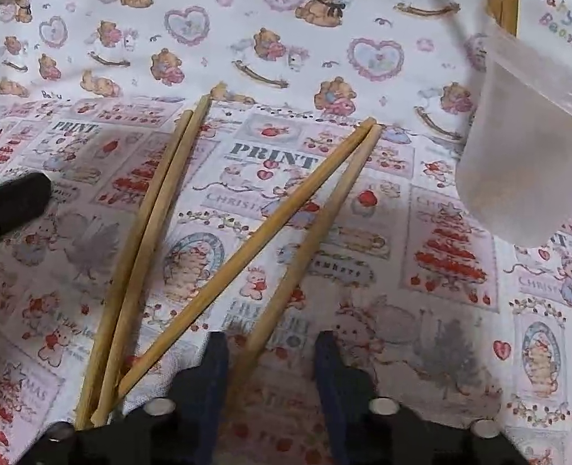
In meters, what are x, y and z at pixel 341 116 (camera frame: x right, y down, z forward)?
(0.040, -0.084, 0.235)

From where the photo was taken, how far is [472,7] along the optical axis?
0.485 feet

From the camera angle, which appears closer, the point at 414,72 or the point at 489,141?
the point at 489,141

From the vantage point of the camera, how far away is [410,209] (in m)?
0.178

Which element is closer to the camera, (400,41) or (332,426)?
(332,426)

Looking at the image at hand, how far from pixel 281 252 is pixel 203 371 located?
7.6 cm

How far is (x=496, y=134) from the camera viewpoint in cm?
14.2

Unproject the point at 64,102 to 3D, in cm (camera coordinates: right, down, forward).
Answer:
(-21.0, -12.9, 26.2)

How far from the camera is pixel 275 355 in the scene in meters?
0.126

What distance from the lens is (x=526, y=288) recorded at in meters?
0.146

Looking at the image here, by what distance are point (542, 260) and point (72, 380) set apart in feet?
0.812

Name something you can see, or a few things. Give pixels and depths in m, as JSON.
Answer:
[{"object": "tabletop", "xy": [438, 24], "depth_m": 0.165}, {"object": "translucent plastic cup", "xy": [544, 141], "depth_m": 0.116}]

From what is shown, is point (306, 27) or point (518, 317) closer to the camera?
point (518, 317)

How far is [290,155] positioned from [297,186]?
0.091ft

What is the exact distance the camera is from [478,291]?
0.477ft

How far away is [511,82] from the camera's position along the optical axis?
116 mm

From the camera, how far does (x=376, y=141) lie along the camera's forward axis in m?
0.215

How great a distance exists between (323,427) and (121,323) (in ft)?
0.298
